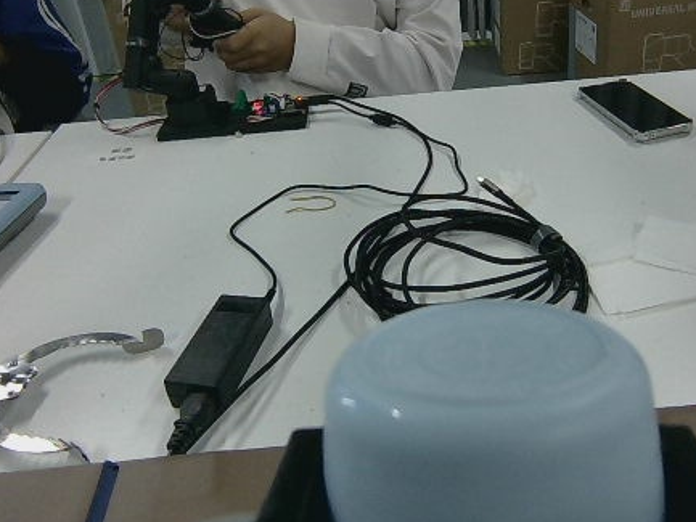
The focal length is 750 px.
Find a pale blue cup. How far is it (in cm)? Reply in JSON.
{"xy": [492, 431], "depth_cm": 10.5}
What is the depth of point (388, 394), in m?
0.114
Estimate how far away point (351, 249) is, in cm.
72.3
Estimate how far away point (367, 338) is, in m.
0.135
